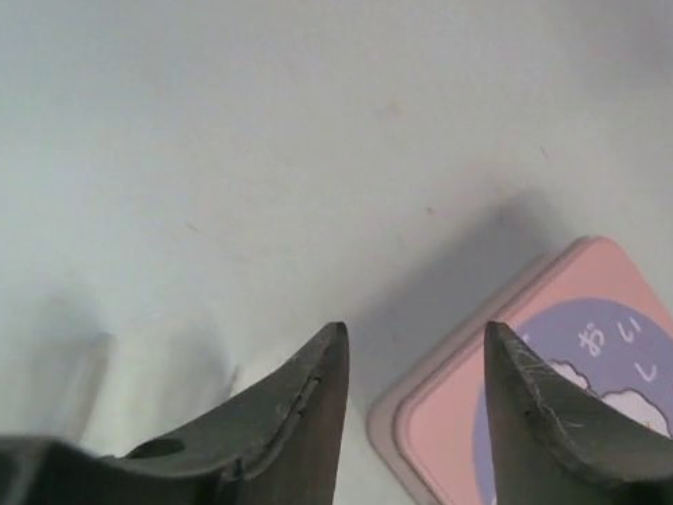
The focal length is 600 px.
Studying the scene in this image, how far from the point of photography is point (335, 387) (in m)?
0.121

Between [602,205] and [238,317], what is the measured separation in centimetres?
27.1

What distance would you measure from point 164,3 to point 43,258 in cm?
16.2

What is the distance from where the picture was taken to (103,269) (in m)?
0.328

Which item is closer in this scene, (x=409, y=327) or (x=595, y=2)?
(x=409, y=327)

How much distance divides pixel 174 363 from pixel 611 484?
0.988 feet

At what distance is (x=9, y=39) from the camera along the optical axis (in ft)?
1.125

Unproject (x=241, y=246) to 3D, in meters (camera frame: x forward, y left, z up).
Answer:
(0.348, 0.052, 0.003)

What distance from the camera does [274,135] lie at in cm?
36.7

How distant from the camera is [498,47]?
16.72 inches

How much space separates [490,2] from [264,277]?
0.265 metres

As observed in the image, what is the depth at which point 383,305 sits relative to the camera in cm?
36.1

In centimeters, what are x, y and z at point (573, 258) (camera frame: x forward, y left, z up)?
(33.2, -13.8, -0.3)

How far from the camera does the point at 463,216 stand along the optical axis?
388 mm

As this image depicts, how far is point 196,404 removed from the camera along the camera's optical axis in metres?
0.324

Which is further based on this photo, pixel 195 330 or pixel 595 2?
pixel 595 2

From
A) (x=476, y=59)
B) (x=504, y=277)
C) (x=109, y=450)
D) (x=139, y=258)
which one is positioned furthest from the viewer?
(x=476, y=59)

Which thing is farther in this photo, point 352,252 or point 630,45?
point 630,45

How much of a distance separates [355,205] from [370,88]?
0.081 metres

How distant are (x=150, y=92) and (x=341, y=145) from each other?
111 mm

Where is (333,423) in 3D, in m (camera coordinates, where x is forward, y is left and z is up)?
(0.119, 0.000, -0.034)

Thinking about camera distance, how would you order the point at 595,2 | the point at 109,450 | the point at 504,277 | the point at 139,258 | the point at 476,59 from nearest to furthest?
the point at 109,450
the point at 139,258
the point at 504,277
the point at 476,59
the point at 595,2

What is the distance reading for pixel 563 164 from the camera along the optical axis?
0.417 metres
